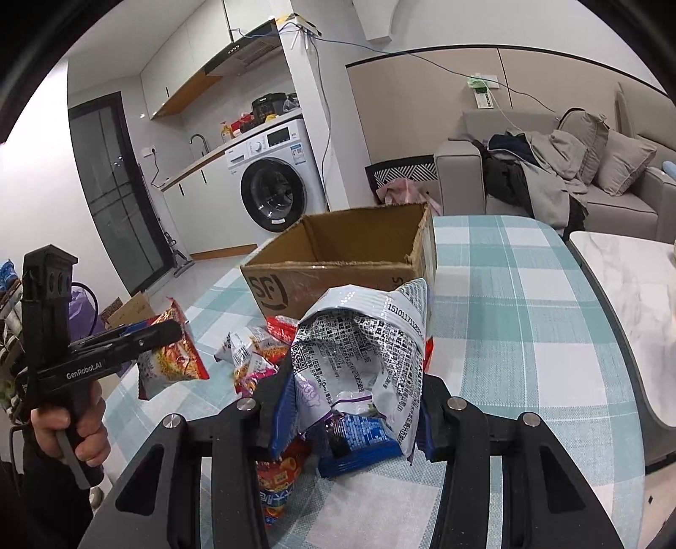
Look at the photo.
As far as I can tell, the surface at [235, 349] is 0.277 meters from the camera.
As far as I can tell, the surface at [375, 306] is 0.104 meters from the camera.
As far as I can tell, the surface at [455, 126] is 1.834 meters from the camera.
As far as I can tell, the surface at [530, 144] is 0.986 meters from the camera.
